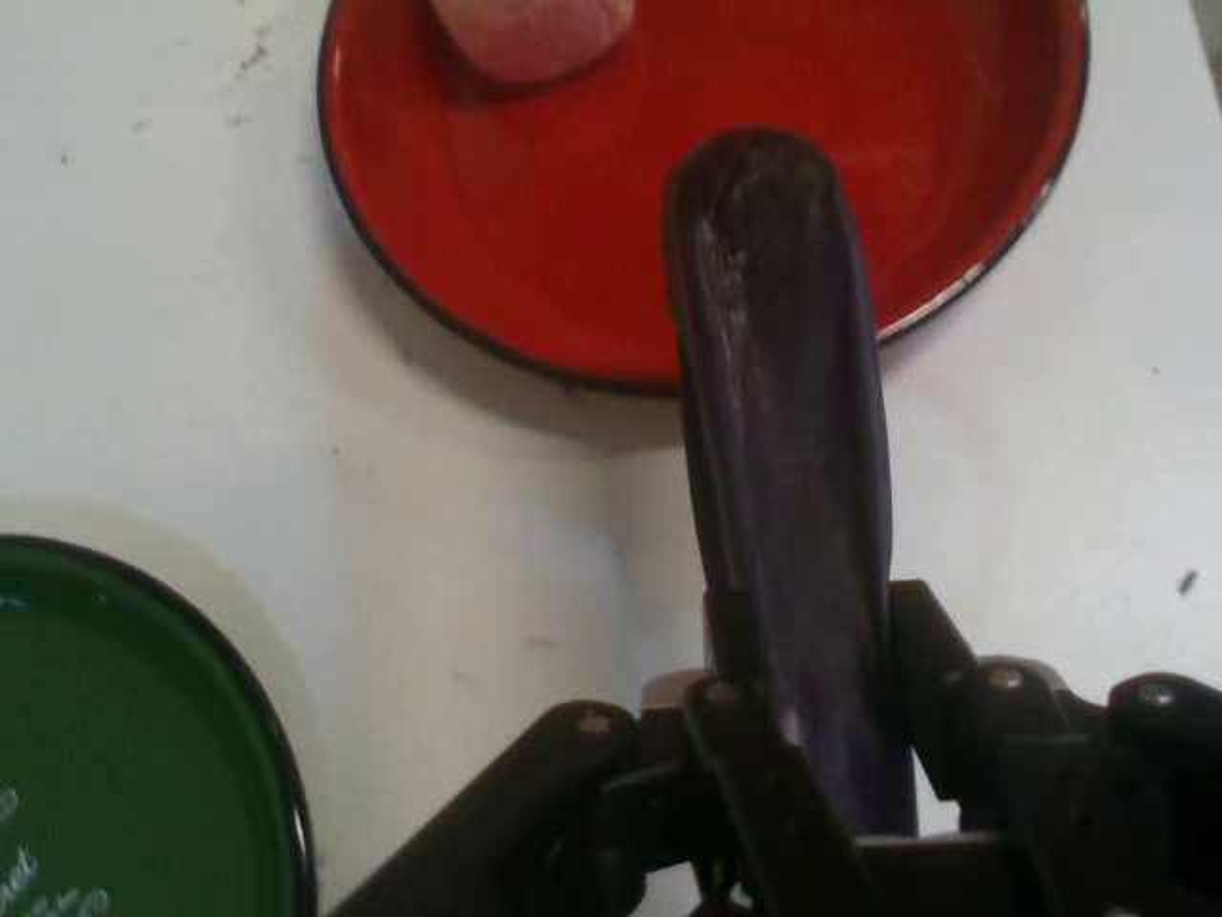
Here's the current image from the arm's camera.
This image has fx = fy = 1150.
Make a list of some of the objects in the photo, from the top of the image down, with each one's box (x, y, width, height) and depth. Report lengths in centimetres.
red plate: [319, 0, 769, 390], 38.8 cm
green plate: [0, 537, 315, 380], 33.9 cm

